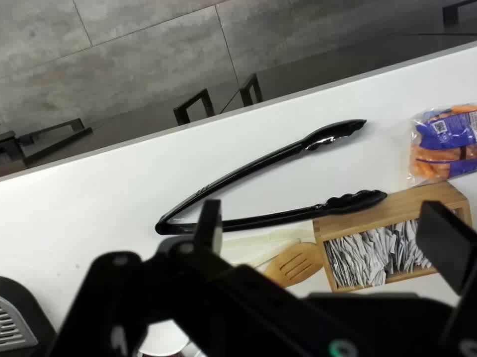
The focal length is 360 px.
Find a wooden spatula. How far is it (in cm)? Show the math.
Location: (294, 265)
Edge pixels: (283, 249), (304, 279)
Size in pixels = √((304 − 283)² + (279 − 249)²) = 37 px
Actual size ≈ 5.3 cm
Distance = focal length × actual size / size in pixels = 360 × 5.3 / 37 = 51.6 cm
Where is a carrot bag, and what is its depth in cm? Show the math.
Location: (457, 144)
Edge pixels: (451, 107), (458, 176)
Size in pixels = √((458 − 451)² + (176 − 107)²) = 69 px
Actual size ≈ 8.2 cm
Distance = focal length × actual size / size in pixels = 360 × 8.2 / 69 = 42.8 cm
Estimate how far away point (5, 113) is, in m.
1.38
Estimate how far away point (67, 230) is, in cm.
53.9
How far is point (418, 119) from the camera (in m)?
0.43
